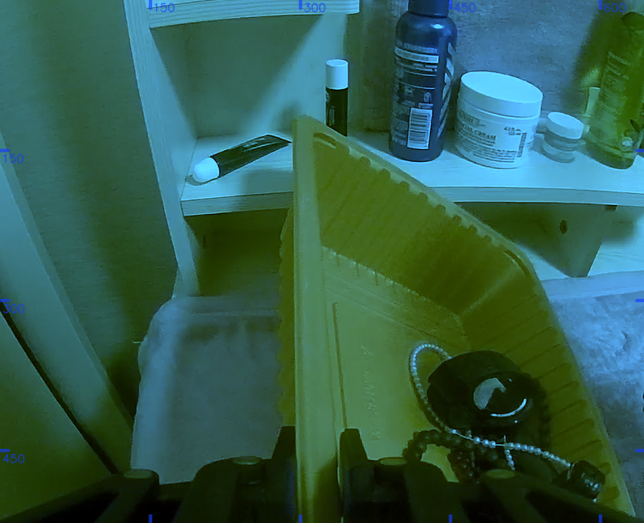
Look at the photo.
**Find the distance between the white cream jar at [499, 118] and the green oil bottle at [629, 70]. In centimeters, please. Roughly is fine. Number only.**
13

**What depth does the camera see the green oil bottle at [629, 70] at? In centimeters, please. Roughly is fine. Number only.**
32

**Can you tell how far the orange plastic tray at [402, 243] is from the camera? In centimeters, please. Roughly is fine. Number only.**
34

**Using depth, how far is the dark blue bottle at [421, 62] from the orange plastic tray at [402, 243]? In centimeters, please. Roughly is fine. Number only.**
12

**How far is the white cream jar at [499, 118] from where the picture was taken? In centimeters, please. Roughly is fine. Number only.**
33

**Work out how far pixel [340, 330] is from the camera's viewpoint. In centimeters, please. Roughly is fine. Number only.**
28

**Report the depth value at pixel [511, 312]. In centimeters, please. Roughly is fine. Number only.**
35

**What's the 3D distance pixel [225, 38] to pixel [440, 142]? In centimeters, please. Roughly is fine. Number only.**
18

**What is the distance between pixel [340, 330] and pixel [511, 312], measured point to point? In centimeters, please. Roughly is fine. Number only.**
14

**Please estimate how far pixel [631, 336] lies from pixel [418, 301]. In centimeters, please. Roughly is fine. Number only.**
19

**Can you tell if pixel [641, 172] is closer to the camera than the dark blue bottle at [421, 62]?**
No

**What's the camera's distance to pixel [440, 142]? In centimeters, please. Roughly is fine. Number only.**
35

